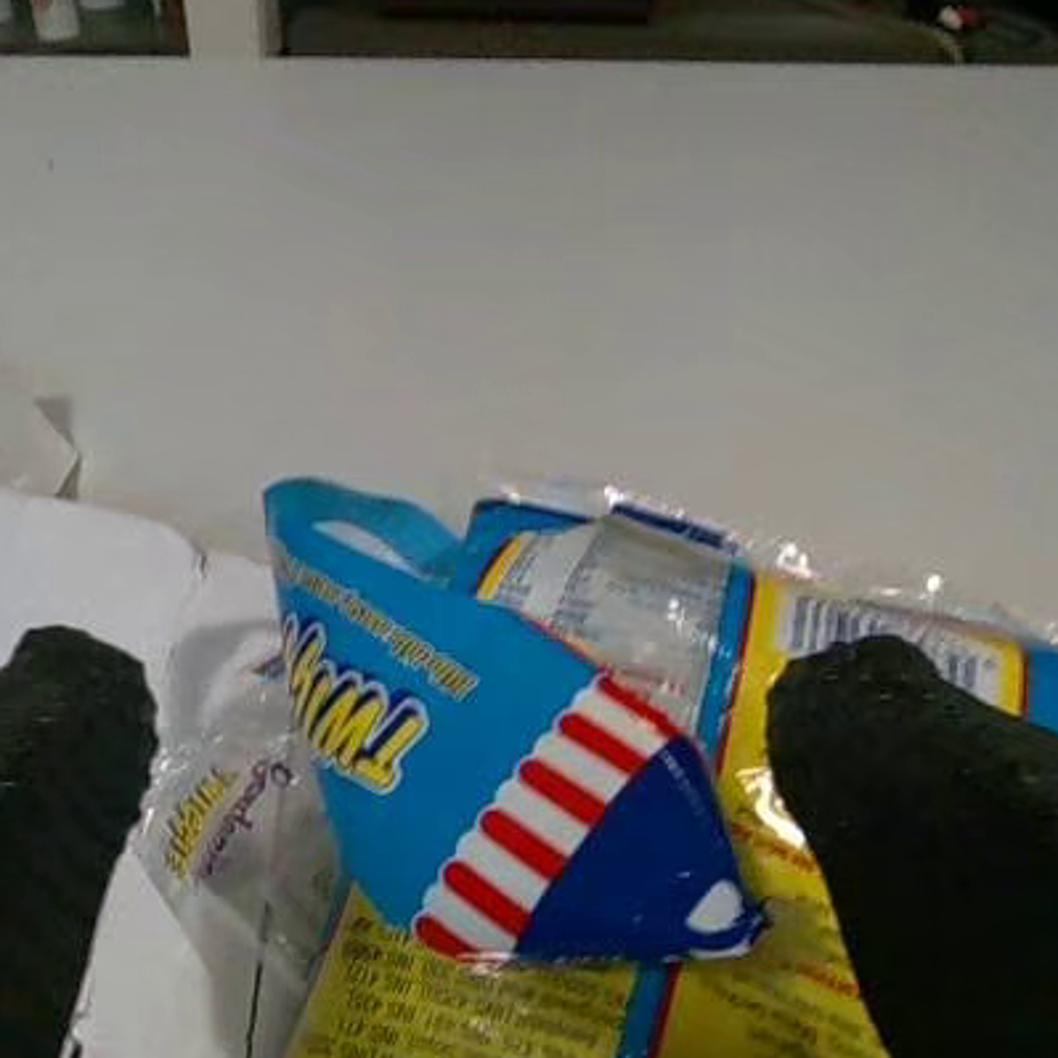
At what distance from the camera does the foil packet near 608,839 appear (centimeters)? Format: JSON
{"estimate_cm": 11.6}

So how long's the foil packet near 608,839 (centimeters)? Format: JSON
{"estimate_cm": 6.9}

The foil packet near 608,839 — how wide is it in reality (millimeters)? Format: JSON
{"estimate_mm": 37}

